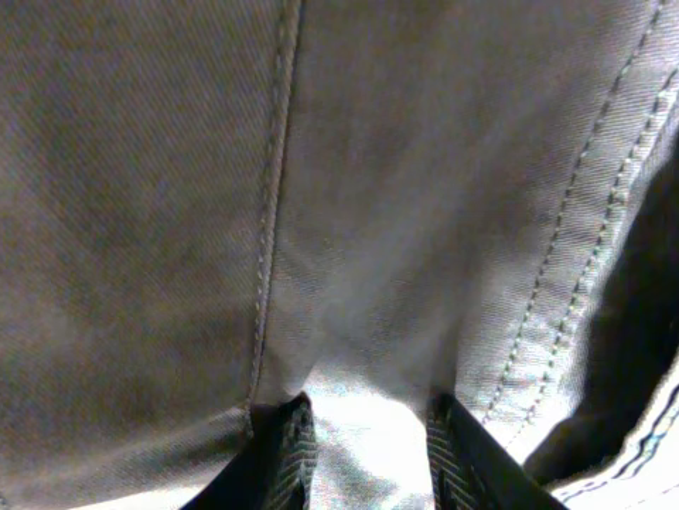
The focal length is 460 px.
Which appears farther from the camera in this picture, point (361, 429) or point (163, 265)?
point (361, 429)

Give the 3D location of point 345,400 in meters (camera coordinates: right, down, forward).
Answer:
(0.002, 0.032, 0.101)

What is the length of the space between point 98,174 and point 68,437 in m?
0.055

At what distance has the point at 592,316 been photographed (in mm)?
100

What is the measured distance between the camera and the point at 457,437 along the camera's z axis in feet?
0.234

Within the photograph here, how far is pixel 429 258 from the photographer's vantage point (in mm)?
93

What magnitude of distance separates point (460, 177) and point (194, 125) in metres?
0.048

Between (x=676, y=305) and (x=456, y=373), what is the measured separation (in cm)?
5.6

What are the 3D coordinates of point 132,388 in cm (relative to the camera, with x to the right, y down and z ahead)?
(-4.0, 2.6, 9.3)

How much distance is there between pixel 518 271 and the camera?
3.70 inches

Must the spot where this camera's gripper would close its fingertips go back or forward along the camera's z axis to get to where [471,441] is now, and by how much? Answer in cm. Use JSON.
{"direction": "back", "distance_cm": 2.6}

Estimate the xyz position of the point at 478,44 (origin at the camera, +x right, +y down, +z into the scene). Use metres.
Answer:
(0.023, -0.034, 0.073)

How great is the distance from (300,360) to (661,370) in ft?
0.292

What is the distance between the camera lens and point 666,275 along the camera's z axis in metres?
0.101

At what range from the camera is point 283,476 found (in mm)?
76

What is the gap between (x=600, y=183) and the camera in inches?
3.39

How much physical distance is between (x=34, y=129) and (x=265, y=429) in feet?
0.193

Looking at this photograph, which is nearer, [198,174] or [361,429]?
[198,174]

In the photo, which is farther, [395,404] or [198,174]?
[395,404]

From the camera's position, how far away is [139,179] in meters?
0.078

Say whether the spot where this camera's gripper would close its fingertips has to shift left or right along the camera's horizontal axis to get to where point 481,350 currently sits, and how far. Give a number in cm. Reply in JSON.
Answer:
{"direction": "right", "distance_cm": 2.6}

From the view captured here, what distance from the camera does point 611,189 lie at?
0.086 meters

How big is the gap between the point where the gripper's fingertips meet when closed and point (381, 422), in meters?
0.012

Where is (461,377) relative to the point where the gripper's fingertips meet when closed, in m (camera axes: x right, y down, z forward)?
(0.022, -0.006, 0.007)

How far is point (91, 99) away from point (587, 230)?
3.61 inches
